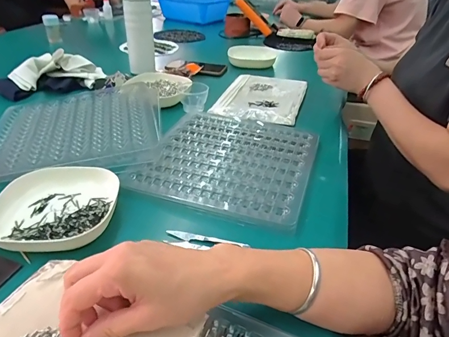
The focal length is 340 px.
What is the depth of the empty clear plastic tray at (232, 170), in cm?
56.1
